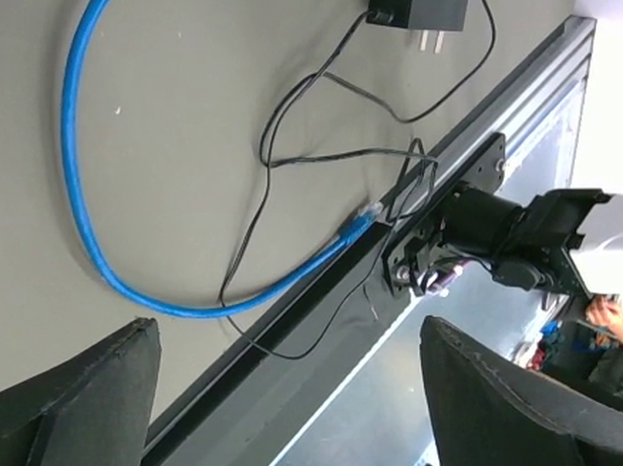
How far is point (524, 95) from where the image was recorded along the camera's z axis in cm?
59.8

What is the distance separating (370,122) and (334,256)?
0.112m

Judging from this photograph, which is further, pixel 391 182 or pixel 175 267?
pixel 391 182

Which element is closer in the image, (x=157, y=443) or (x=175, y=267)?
(x=175, y=267)

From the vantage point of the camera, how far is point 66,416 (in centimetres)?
8.6

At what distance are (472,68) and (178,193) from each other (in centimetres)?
31.6

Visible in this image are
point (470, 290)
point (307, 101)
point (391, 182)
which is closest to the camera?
point (307, 101)

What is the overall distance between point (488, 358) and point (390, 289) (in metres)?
0.420

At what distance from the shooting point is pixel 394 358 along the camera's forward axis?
0.600 meters

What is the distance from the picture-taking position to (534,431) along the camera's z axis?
0.259ft

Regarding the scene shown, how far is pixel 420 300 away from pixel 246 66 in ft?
1.193

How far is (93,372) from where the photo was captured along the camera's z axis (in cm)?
10.0

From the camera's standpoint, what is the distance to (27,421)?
0.077 meters

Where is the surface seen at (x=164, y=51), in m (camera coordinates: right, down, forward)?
(-0.071, -0.087, 0.268)

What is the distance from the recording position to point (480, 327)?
78.5 centimetres

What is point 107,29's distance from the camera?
0.243 m

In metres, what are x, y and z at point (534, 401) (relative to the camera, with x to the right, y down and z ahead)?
(0.035, 0.027, 0.089)

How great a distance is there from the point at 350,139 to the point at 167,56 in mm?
169

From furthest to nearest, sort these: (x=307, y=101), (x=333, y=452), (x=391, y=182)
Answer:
(x=333, y=452), (x=391, y=182), (x=307, y=101)

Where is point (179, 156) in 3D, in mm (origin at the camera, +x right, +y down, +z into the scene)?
(-71, -41, 298)

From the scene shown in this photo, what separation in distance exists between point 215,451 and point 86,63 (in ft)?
0.992

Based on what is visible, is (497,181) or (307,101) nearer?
(307,101)

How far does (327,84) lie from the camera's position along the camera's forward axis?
36.5 centimetres
